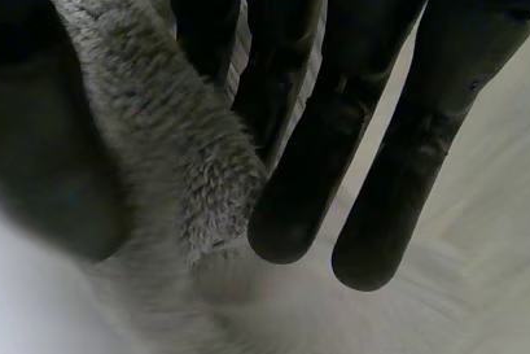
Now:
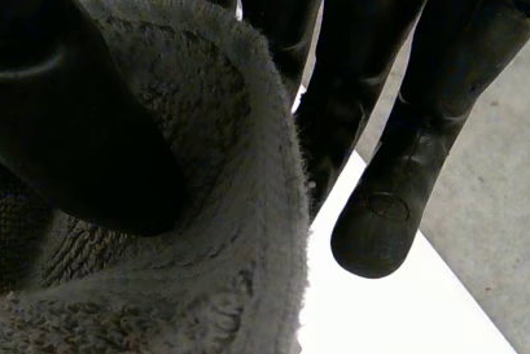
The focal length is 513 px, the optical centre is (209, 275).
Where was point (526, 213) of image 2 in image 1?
out of view
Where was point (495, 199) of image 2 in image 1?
out of view
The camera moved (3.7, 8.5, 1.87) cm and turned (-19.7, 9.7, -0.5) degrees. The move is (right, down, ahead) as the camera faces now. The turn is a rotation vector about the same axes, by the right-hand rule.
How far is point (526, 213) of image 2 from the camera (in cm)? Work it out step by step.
In image 1: out of view, so can't triangulate
Depth ~ 53.7 cm
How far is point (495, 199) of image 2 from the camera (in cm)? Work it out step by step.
In image 1: out of view, so can't triangulate
Depth ~ 54.9 cm
